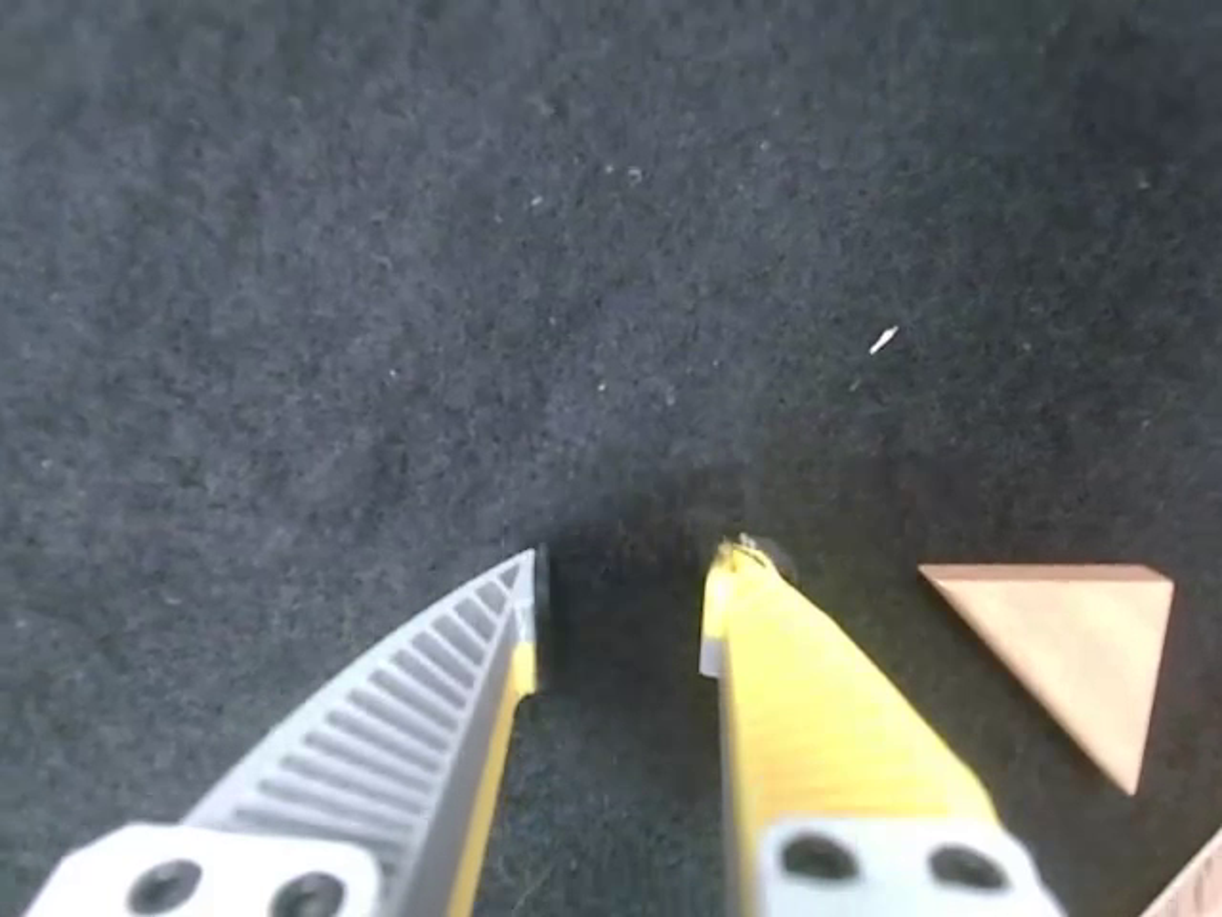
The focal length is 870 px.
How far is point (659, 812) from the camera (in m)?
0.132
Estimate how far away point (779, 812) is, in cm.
7.7
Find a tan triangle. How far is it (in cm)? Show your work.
Pixel: (1070, 652)
Opposite edges: (1023, 683), (1147, 567)
Span in pixels = sqrt((1147 - 1023)^2 + (683 - 567)^2) = 170 px
Physical span ≈ 2.4 cm
Depth = focal length * physical span / span in pixels = 870 * 2.4 / 170 = 12.3 cm
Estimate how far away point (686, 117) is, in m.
0.110
